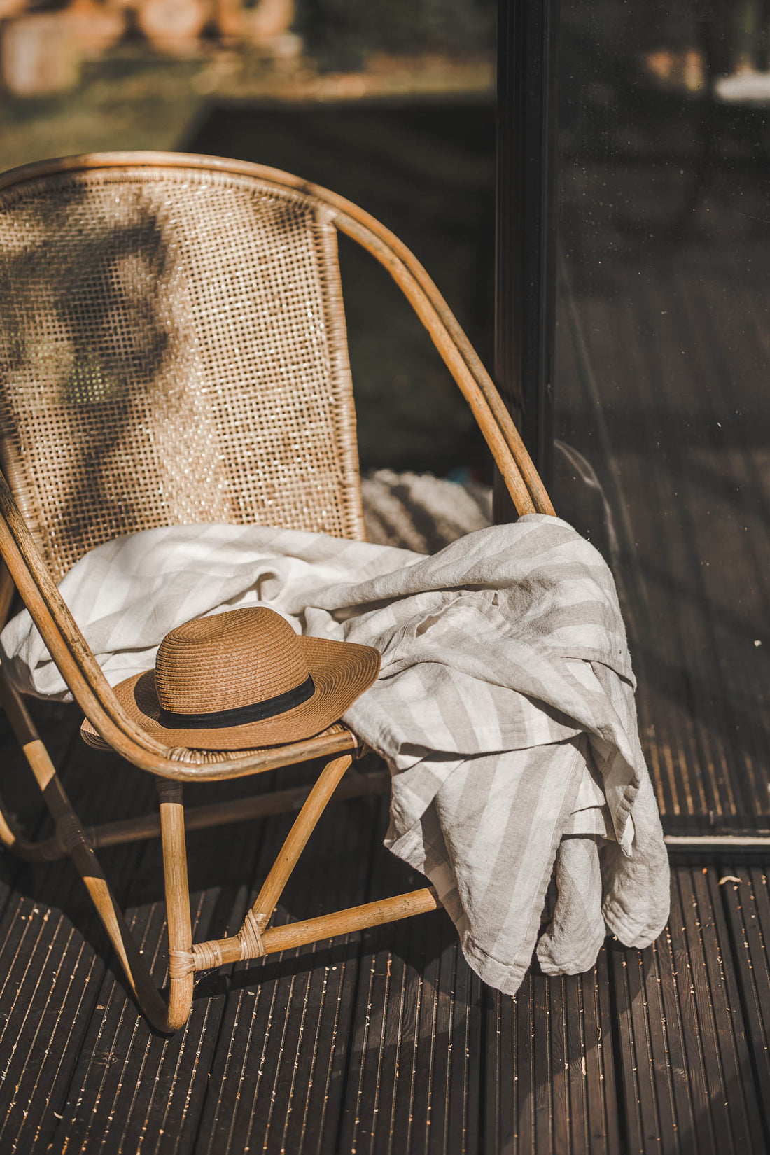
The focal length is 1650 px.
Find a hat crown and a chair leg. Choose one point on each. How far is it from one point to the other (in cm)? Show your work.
Hat crown: at (229, 662), depth ≈ 211.6 cm
Chair leg: at (177, 901), depth ≈ 211.2 cm
Difference in the image plane ≈ 31.3 cm
Depth difference = 211.6 - 211.2 = 0.4 cm
Straight-line distance = √(difference in the image plane² + depth difference²) = √(31.3² + 0.4²) = 31.3 cm
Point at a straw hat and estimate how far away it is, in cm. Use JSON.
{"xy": [246, 684], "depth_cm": 212.3}
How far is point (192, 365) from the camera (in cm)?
262.3
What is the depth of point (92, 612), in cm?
243.1
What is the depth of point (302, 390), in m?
2.643
